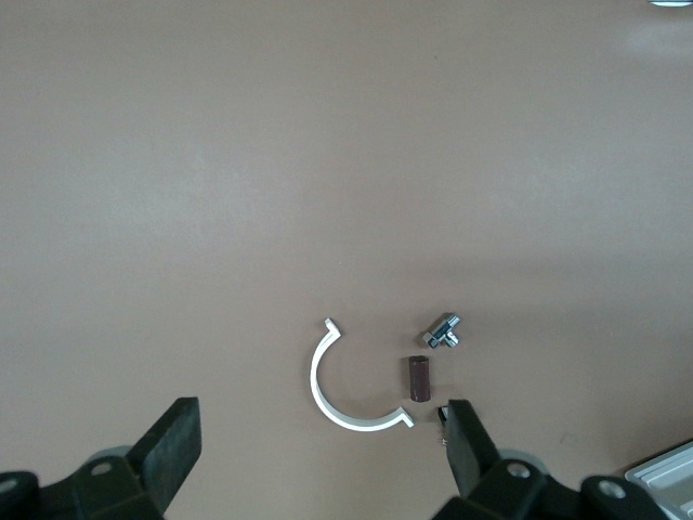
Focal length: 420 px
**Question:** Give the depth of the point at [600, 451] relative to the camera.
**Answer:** 0.651 m

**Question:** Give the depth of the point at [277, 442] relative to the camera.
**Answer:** 0.628 m

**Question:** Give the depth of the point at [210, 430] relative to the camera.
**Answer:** 0.622 m

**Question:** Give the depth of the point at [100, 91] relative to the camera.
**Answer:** 0.574 m

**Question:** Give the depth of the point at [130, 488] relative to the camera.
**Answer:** 0.097 m

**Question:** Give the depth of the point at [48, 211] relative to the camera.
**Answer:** 0.585 m

